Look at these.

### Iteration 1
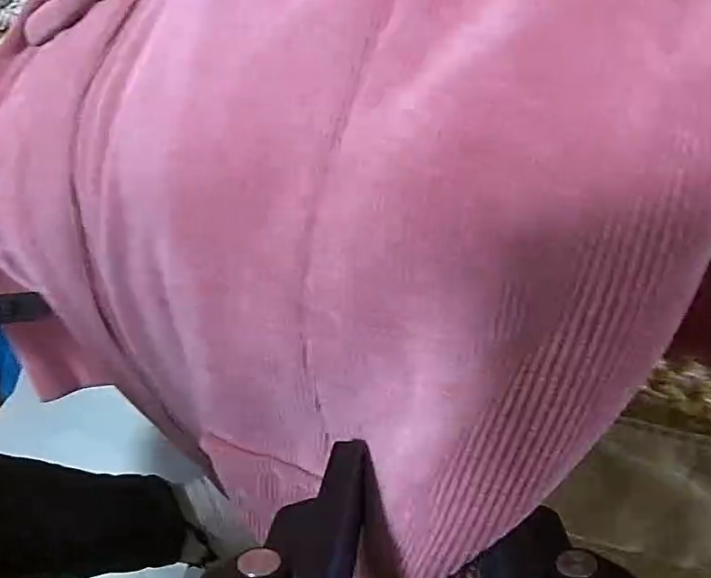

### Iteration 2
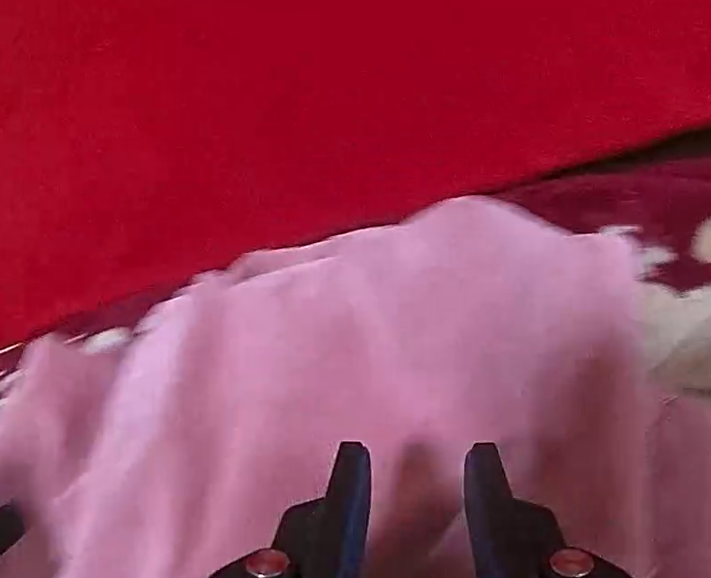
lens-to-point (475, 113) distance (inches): 12.1
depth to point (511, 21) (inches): 11.1
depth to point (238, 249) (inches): 15.7
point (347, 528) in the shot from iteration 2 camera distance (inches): 3.5
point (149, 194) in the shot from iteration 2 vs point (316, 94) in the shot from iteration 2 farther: point (149, 194) in the shot from iteration 2
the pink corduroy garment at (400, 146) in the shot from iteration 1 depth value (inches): 3.9
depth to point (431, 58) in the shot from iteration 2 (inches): 12.2
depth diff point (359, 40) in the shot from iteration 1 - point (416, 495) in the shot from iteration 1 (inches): 0.9
